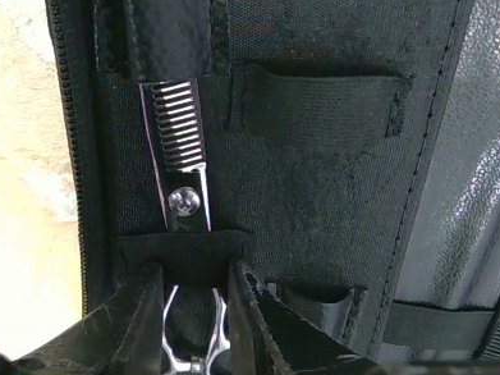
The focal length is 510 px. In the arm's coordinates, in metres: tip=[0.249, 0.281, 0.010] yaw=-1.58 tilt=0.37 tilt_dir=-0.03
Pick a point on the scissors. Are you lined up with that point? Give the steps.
Scissors: pixel (171, 111)
Going straight down, the gripper lands at: (196, 269)
Offset right in the picture ≈ -0.005 m
Offset up in the picture ≈ 0.051 m
Picture right, in the arm's axes = (cos(yaw), sin(yaw)) = (cos(-1.58), sin(-1.58)) = (-0.009, -1.000)
Picture up, in the arm's axes = (-sin(yaw), cos(yaw)) = (1.000, -0.009)
Move = offset right · picture right + offset up · picture up = -0.005 · (-0.009, -1.000) + 0.051 · (1.000, -0.009) = (0.051, 0.005) m
New position = tip + move = (0.249, 0.281) + (0.051, 0.005) = (0.300, 0.286) m
Length of the move = √(0.051² + 0.005²) = 0.051 m
Lined up (within 0.02 m)? 0.051 ≥ 0.02, so no
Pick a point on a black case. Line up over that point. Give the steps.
Black case: pixel (390, 53)
Going straight down, the gripper lands at: (196, 269)
Offset right in the picture ≈ 0.044 m
Offset up in the picture ≈ 0.064 m
Picture right, in the arm's axes = (cos(yaw), sin(yaw)) = (cos(-1.58), sin(-1.58)) = (-0.009, -1.000)
Picture up, in the arm's axes = (-sin(yaw), cos(yaw)) = (1.000, -0.009)
Move = offset right · picture right + offset up · picture up = 0.044 · (-0.009, -1.000) + 0.064 · (1.000, -0.009) = (0.064, -0.045) m
New position = tip + move = (0.249, 0.281) + (0.064, -0.045) = (0.313, 0.236) m
Length of the move = √(0.064² + (-0.045)²) = 0.078 m
Lined up to begin with (within 0.02 m)? 0.078 ≥ 0.02, so no
